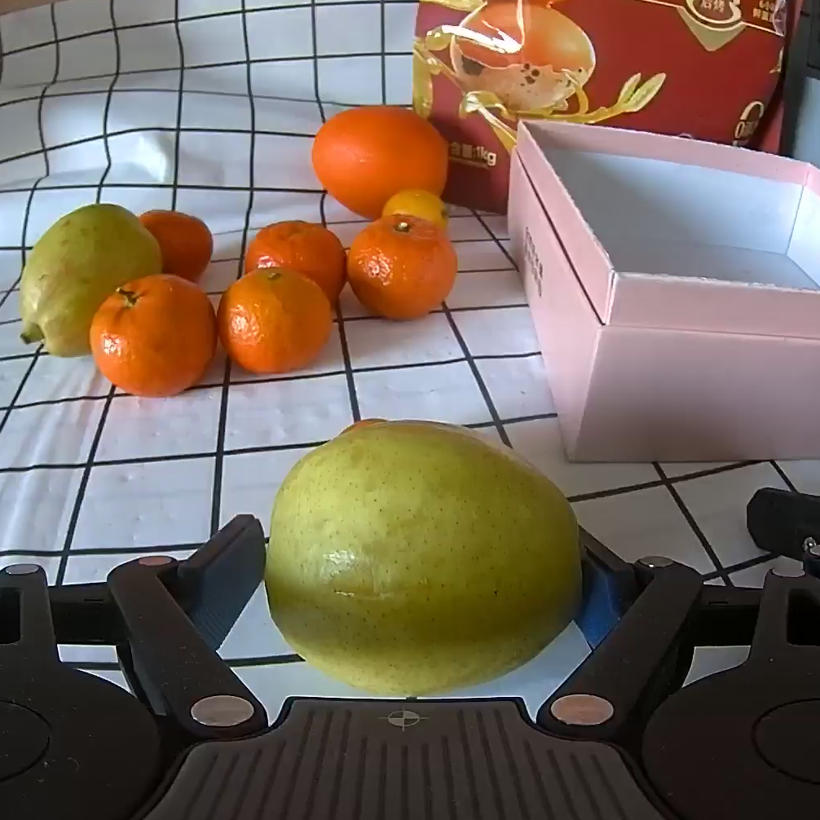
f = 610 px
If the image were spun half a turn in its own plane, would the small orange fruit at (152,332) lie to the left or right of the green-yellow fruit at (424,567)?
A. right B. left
A. right

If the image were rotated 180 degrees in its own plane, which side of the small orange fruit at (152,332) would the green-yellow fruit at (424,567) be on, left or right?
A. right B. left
B. left

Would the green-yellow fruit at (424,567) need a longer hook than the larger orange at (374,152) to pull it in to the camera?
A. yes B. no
B. no

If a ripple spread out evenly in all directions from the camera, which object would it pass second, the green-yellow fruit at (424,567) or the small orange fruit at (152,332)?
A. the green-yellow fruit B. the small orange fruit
B. the small orange fruit

